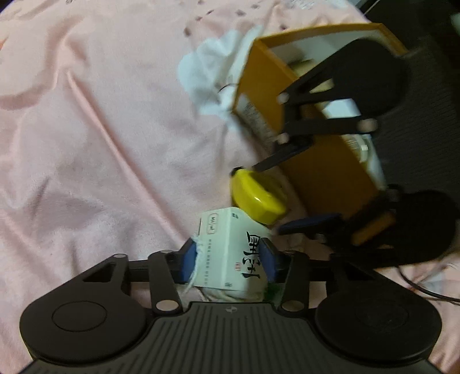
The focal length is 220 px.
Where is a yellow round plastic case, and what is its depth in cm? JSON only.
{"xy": [257, 196], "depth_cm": 16.2}
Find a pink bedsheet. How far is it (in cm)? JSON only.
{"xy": [95, 150], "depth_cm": 13.4}
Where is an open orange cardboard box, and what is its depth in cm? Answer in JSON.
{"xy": [266, 81], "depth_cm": 16.2}
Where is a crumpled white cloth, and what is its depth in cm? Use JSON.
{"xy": [210, 75], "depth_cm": 20.5}
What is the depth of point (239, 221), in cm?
14.4
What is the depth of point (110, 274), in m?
0.078
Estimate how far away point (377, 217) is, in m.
0.100
